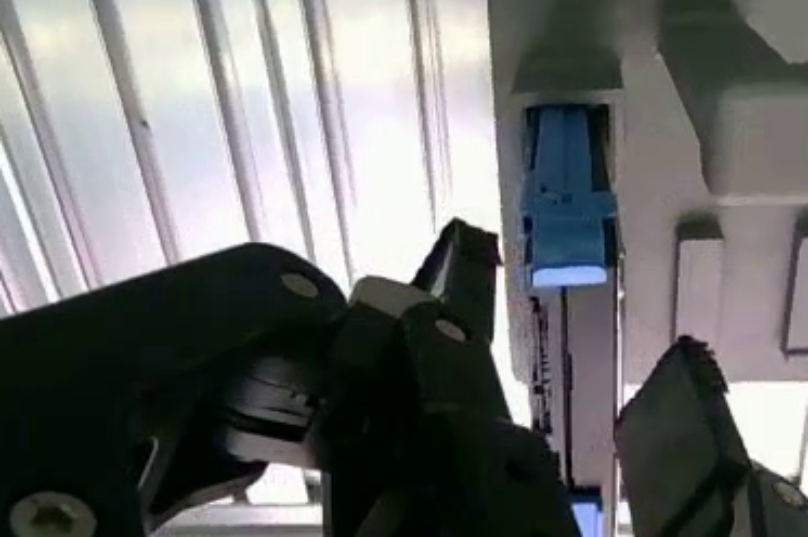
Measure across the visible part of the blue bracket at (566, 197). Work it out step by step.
Actual span ≈ 2.3 cm
Endpoints: (523, 197), (611, 197)
Span in pixels = 611 - 523 = 88 px
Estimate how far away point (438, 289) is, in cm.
13.0
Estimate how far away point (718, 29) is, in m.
0.290
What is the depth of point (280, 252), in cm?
10.9
